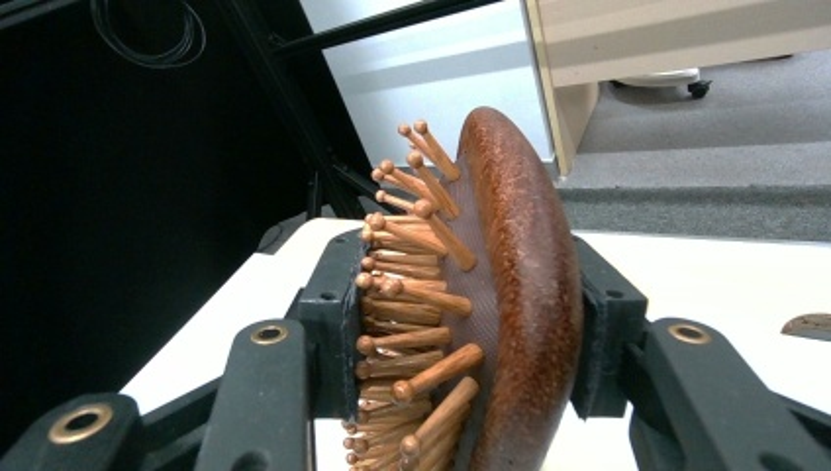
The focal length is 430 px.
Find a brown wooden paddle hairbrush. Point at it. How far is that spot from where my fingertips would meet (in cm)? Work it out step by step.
Where the fingertips would meet: at (448, 260), depth ≈ 11.2 cm
Brown wooden paddle hairbrush: at (469, 279), depth ≈ 8.9 cm
Ahead = object depth - fingertip depth = 8.9 - 11.2 = -2.3 cm
Right of the fingertips ≈ 0.3 cm
Down from the fingertips ≈ 0.3 cm
Straight-line distance = √(ahead² + right² + down²) = √((-2.3)² + 0.3² + 0.3²) = 2.3 cm
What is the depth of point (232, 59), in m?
1.342
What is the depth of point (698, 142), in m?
1.362
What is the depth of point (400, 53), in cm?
141.5
